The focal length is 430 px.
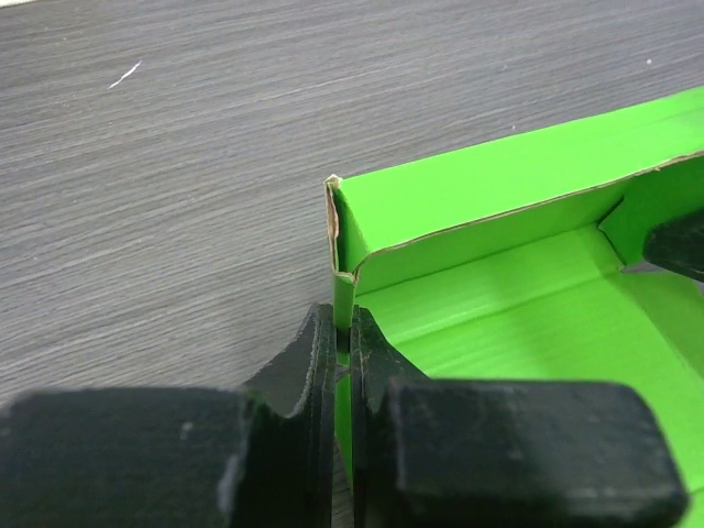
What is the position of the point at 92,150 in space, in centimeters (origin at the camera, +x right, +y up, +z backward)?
(-12.7, 5.7, -21.0)

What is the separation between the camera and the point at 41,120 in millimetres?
217

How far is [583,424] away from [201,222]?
0.605 feet

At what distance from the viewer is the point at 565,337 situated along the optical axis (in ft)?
0.549

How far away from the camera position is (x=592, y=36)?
27.2cm

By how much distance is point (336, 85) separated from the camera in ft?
0.784

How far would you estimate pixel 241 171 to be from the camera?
207 millimetres

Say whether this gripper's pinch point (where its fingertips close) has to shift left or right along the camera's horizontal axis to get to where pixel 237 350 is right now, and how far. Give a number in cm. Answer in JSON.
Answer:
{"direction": "left", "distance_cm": 4.1}

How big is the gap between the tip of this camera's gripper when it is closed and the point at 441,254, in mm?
44

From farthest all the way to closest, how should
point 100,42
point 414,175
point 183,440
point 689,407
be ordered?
point 100,42, point 689,407, point 414,175, point 183,440

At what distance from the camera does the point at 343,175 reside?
209mm

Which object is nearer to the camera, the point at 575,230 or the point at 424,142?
the point at 575,230

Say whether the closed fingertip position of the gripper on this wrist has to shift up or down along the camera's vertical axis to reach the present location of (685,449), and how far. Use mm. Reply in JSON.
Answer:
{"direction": "down", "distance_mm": 47}

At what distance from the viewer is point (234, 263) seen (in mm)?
184

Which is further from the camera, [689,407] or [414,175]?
[689,407]

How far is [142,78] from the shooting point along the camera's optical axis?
234mm

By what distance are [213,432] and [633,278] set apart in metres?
0.194

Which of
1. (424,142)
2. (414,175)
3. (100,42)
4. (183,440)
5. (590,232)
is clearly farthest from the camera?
(100,42)

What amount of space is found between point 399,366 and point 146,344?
11.6cm

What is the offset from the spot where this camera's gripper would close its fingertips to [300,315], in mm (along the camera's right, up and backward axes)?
(-18, -1, -25)

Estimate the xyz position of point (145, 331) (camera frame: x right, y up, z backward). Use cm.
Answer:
(-8.1, -2.6, -16.8)

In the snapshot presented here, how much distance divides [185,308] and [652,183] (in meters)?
0.183

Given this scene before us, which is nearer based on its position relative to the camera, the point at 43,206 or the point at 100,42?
the point at 43,206

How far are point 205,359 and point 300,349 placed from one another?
77 millimetres

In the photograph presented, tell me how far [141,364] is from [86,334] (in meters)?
0.026

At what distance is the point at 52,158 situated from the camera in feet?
0.675

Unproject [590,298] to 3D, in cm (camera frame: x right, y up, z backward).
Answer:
(9.6, -1.3, -17.4)
